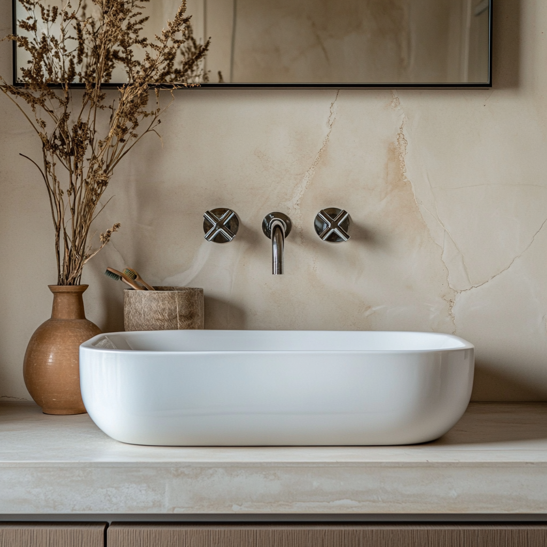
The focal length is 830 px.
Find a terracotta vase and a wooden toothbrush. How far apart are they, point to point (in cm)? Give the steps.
Terracotta vase: at (59, 352), depth ≈ 131.6 cm
Wooden toothbrush: at (122, 278), depth ≈ 140.5 cm
Offset across the image ≈ 14.4 cm
Depth offset = 140.5 - 131.6 = 8.9 cm
Total distance = √(offset across the image² + depth offset²) = √(14.4² + 8.9²) = 16.9 cm
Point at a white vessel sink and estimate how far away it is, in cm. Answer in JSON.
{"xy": [274, 388], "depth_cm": 112.1}
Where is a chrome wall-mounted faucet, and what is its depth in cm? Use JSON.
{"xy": [278, 237], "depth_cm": 139.7}
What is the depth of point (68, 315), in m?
1.362
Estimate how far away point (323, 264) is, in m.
1.483
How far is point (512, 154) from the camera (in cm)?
147.3
